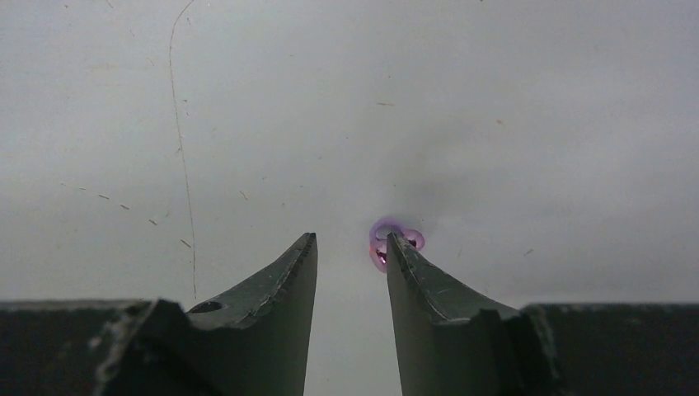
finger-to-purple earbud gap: 4 centimeters.
